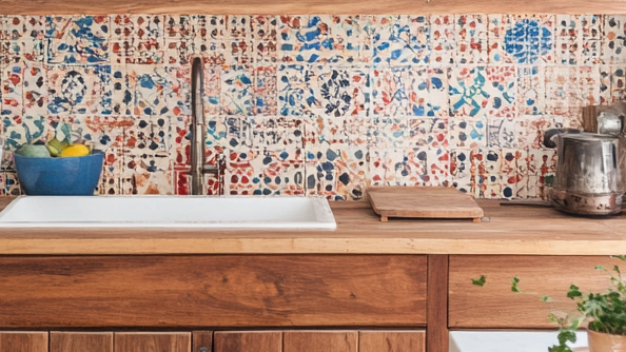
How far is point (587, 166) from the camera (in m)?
3.141
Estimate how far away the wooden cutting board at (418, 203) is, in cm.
310.0
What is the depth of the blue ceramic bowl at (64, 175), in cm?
329.3
